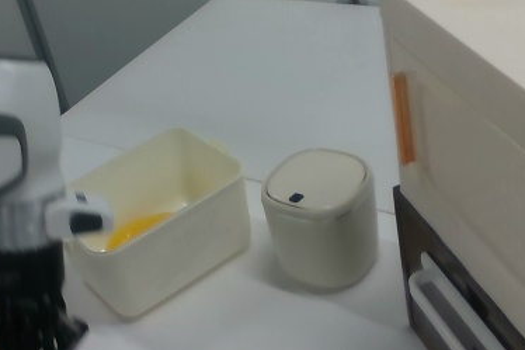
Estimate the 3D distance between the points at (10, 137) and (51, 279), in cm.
16.4
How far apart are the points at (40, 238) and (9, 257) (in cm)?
3.8
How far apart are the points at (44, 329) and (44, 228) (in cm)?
10.9
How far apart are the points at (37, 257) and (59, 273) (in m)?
0.04
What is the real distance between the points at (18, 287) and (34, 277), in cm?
1.7
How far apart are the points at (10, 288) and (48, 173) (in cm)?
11.7
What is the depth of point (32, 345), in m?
0.84
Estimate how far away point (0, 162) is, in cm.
71.8
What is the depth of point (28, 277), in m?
0.80
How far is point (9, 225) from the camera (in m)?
0.78
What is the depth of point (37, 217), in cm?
78.5
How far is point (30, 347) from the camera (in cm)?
83.9
